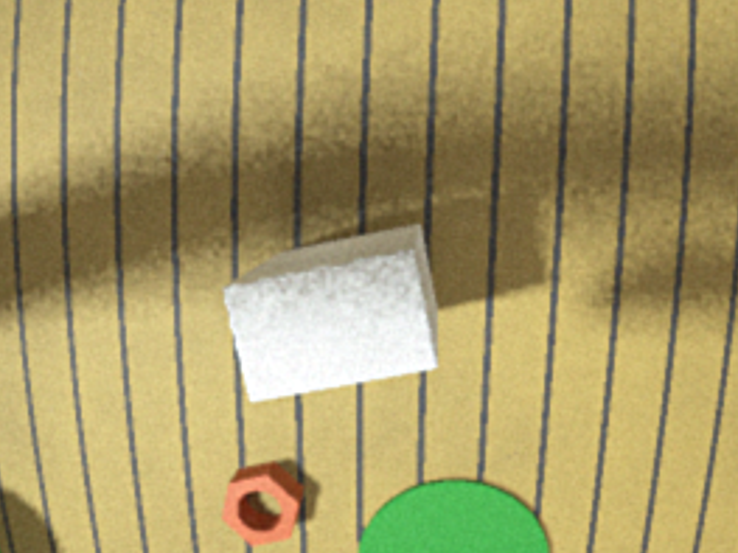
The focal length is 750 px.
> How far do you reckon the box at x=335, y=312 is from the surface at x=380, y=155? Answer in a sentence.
A straight line from the box at x=335, y=312 to the surface at x=380, y=155 would be 101 mm long.
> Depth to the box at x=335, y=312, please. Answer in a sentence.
The z-distance from the camera to the box at x=335, y=312 is 226 mm.
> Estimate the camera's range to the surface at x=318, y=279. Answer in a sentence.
The z-distance from the camera to the surface at x=318, y=279 is 225 mm.
